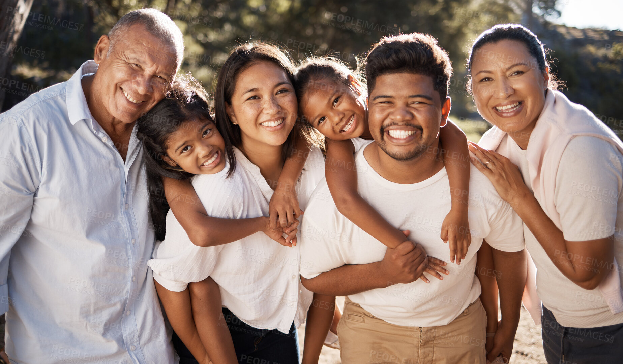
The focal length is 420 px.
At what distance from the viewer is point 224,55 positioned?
11.4 metres

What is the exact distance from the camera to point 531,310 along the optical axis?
8.71 feet

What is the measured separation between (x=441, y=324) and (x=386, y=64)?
4.65 ft

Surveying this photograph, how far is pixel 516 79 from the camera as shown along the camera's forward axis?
2.14m

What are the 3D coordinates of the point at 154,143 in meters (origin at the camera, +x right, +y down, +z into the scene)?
(-0.86, -0.21, 2.33)

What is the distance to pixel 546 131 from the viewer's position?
211cm

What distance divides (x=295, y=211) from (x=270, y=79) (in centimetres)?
76

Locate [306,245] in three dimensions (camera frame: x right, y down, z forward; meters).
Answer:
(-0.03, 0.36, 2.41)

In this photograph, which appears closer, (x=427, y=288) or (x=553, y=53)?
(x=427, y=288)

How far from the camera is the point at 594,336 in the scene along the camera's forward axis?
225cm

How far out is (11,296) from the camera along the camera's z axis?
7.10 ft

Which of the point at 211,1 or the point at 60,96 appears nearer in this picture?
the point at 60,96

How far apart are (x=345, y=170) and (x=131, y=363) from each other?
156 centimetres

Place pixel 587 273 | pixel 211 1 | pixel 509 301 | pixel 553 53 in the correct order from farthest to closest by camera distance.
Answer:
pixel 553 53, pixel 211 1, pixel 509 301, pixel 587 273

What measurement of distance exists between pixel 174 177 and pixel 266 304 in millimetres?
911

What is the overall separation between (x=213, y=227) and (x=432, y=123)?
4.04ft

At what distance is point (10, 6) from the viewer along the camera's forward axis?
10.2ft

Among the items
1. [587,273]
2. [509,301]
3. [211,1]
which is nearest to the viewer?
[587,273]

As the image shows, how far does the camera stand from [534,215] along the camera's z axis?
6.97 feet

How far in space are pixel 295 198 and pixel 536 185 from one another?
1271 mm

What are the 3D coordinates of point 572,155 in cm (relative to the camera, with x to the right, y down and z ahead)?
(121, -12, 197)

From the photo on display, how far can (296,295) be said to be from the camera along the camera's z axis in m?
2.54
